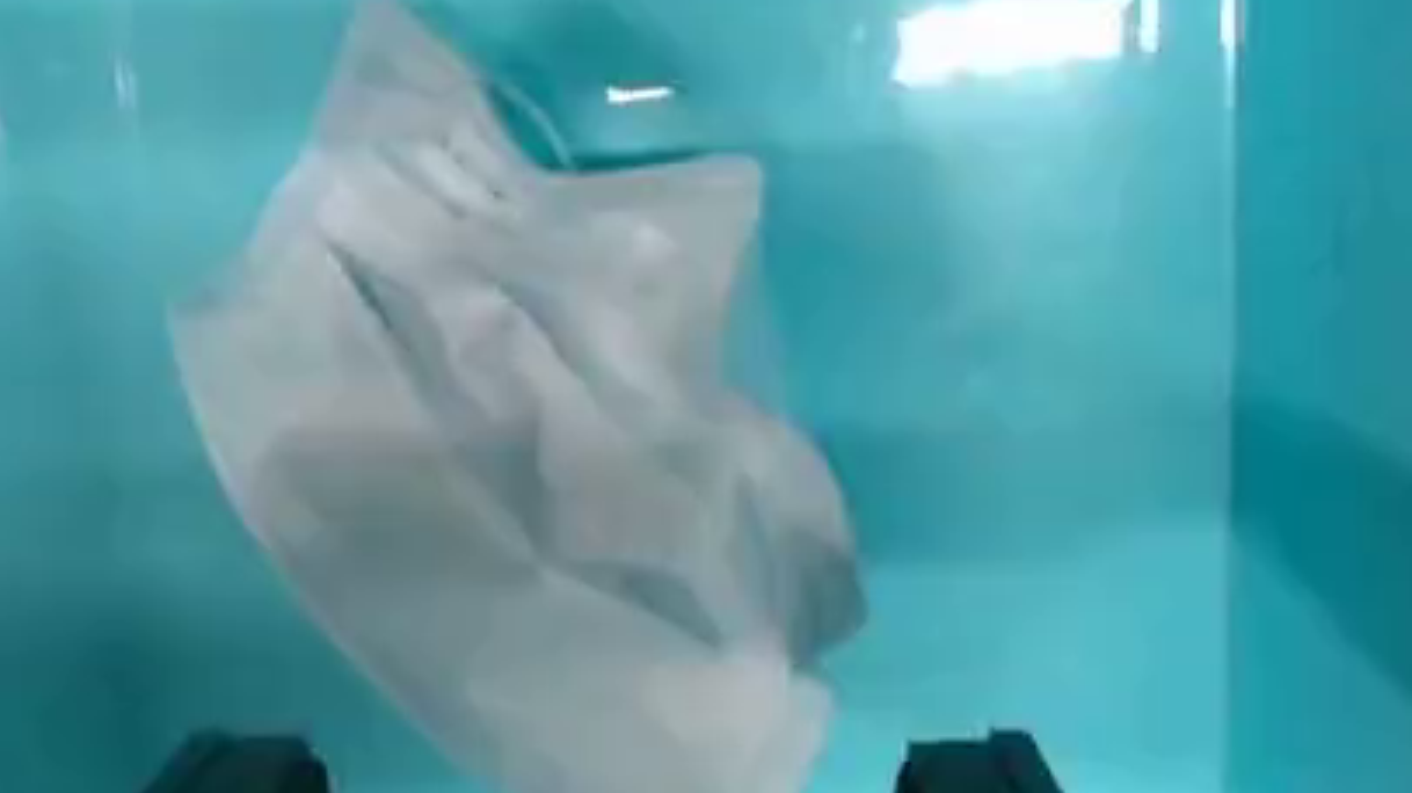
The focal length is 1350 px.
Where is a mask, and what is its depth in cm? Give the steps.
Pixel: (533, 492)
Endpoints: (401, 711), (722, 157)
Size in the image = sqrt((722 - 401)**2 + (711 - 157)**2) = 640 px
Physical size ~ 11.8 cm
Distance = focal length * physical size / size in the image = 1350 * 11.8 / 640 = 24.9 cm
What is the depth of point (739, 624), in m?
0.238
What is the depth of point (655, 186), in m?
0.235
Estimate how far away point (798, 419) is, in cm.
27.6
